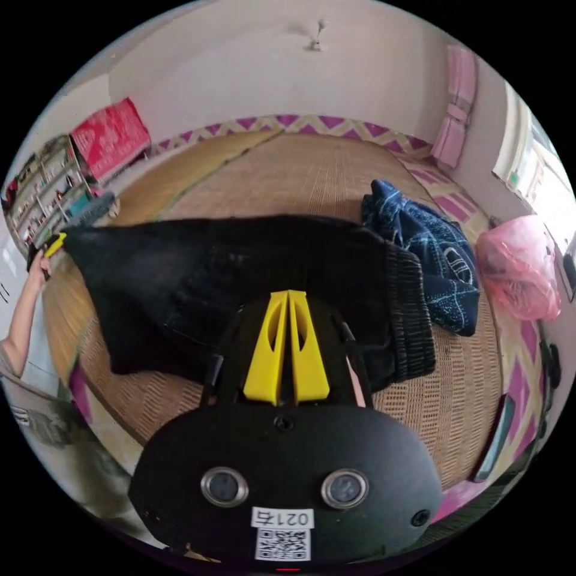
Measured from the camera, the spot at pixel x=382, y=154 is 134.8 centimetres away.
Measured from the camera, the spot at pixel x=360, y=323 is 28.5 centimetres away.
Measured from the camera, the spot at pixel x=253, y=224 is 46.4 centimetres away.
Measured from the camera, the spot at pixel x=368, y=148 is 144.1 centimetres away.
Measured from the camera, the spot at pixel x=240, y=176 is 83.6 centimetres away.
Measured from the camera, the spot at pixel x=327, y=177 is 81.5 centimetres away.
